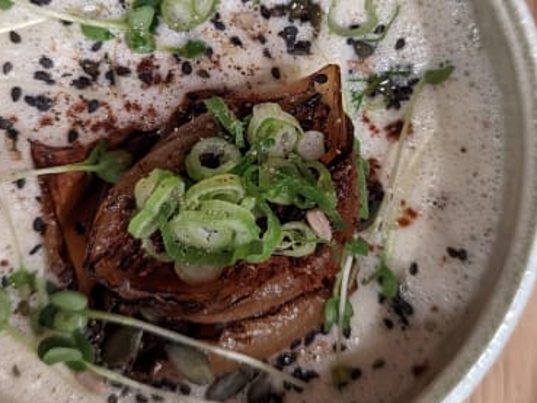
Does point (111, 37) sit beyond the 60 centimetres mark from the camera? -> no
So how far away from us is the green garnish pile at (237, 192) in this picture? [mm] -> 325 millimetres
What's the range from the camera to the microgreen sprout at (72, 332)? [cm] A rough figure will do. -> 33 centimetres
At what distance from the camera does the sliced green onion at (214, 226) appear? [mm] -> 325 millimetres
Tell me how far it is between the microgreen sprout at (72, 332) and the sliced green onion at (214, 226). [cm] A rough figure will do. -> 4 centimetres
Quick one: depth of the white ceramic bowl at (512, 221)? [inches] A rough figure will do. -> 13 inches
